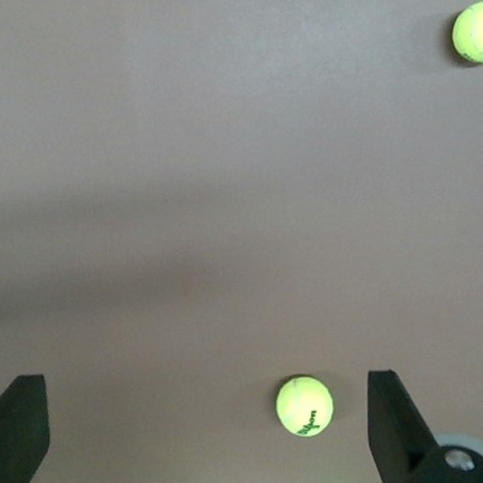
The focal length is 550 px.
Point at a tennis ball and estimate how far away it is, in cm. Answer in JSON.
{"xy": [304, 407], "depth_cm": 63.7}
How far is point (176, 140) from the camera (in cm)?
64.4
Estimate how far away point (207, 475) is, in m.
0.714
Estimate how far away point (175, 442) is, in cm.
70.6
